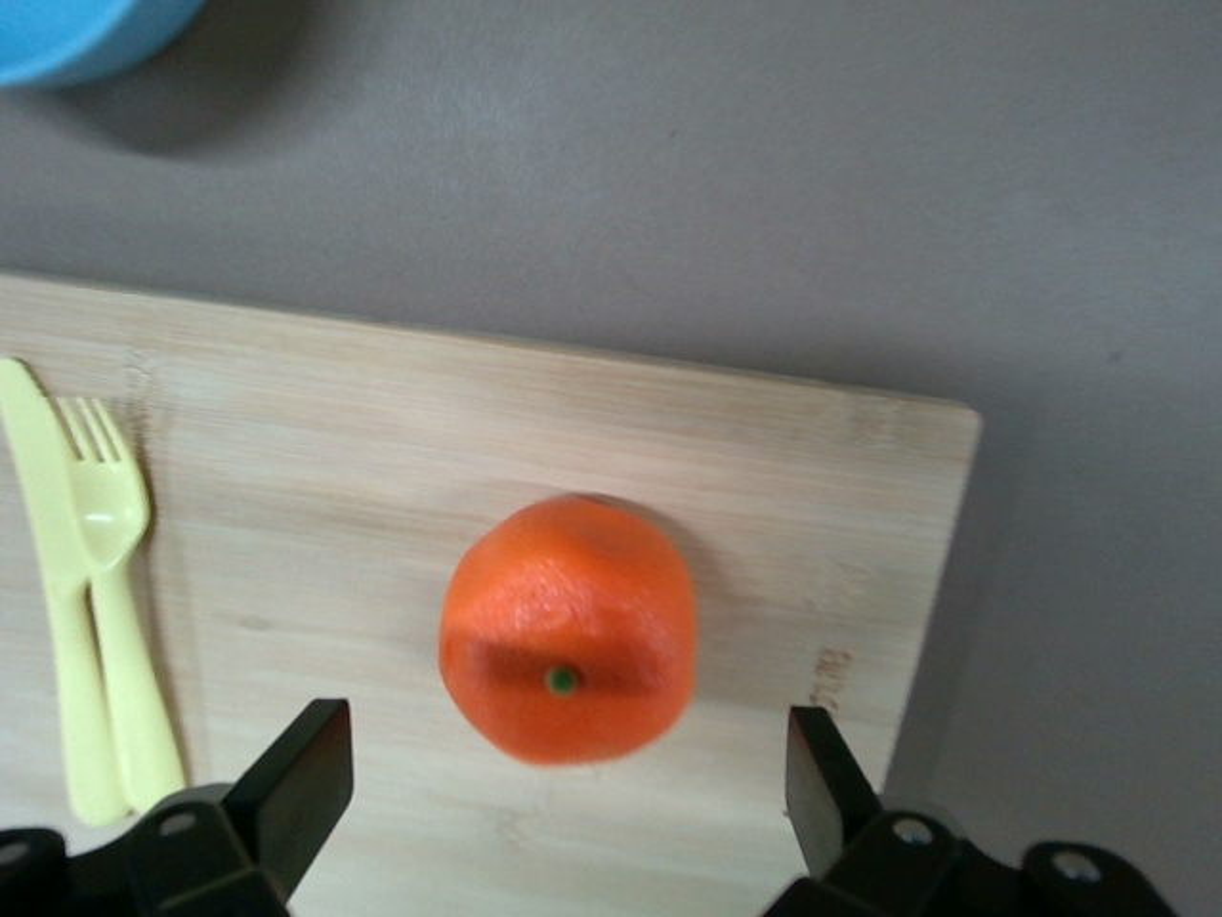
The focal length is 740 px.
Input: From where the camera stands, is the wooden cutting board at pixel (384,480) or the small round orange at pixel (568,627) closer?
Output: the small round orange
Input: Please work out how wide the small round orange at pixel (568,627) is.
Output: roughly 2.7 inches
